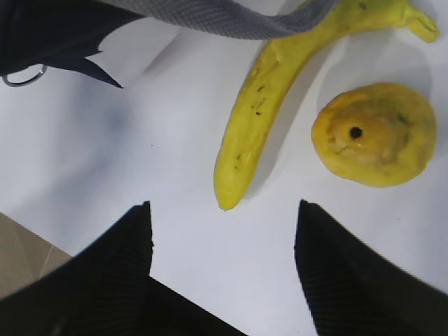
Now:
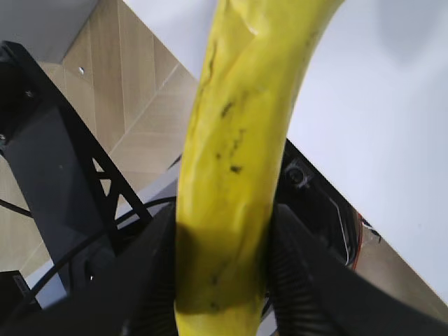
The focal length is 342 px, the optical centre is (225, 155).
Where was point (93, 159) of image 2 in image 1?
out of view
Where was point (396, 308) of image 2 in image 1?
on the gripper
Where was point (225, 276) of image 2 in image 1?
moved
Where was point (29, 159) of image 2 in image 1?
out of view
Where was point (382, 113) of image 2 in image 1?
[229, 241]
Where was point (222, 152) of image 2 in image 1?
moved
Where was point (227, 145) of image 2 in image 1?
moved
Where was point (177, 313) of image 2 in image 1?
moved
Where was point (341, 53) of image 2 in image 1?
[177, 199]
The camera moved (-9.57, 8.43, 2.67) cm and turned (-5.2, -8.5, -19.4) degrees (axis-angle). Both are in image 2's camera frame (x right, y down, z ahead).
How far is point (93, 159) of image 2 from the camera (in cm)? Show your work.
Same point in image 1: out of view, so can't triangulate
Estimated depth ≈ 47.1 cm
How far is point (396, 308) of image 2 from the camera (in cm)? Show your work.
Same point in image 1: it moves with the camera, so can't triangulate
Estimated depth ≈ 6.3 cm
